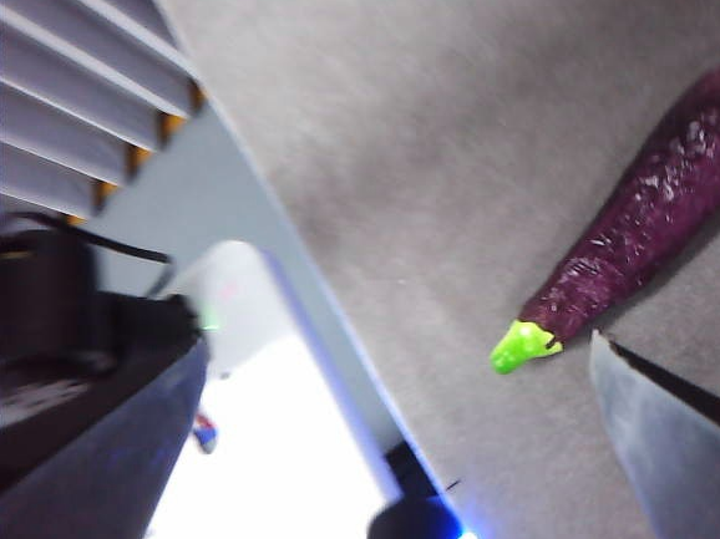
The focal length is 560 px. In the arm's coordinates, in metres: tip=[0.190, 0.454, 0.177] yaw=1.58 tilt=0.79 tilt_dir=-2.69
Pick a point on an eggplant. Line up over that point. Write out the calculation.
Eggplant: pixel (693, 161)
Where the gripper would land: (534, 393)
Error right in the picture ≈ 0.080 m
Error up in the picture ≈ 0.091 m
Picture right, in the arm's axes = (cos(yaw), sin(yaw)) = (cos(1.58), sin(1.58)) = (-0.009, 1.000)
Picture up, in the arm's axes = (-sin(yaw), cos(yaw)) = (-1.000, -0.009)
Move = error right * picture right + error up * picture up = 0.080 * (-0.009, 1.000) + 0.091 * (-1.000, -0.009) = (-0.092, 0.079) m
Target = tip + move = (0.190, 0.454) + (-0.092, 0.079) = (0.098, 0.533) m
Length of the move = sqrt((-0.092)^2 + 0.079^2) = 0.121 m
Lined up before the move (within 0.02 m)? 0.121 >= 0.02, so no
